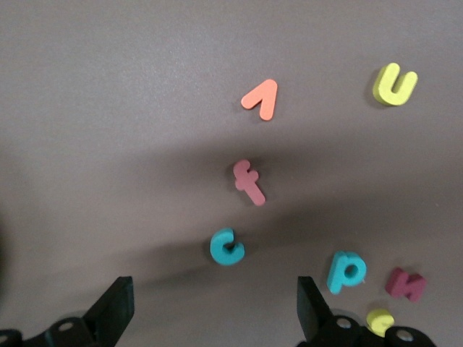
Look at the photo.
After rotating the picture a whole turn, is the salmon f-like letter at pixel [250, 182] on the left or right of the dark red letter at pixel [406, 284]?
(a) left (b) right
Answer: (a)
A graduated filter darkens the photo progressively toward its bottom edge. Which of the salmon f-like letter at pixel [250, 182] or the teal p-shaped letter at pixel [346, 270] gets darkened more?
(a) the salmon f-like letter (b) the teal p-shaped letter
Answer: (b)
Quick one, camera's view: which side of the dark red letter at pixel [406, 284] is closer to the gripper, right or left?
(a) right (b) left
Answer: (b)
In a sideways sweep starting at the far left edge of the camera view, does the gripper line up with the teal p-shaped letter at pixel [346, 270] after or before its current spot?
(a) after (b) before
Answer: (a)
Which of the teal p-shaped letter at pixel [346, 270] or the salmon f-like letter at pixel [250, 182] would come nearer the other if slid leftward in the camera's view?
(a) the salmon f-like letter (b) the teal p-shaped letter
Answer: (b)
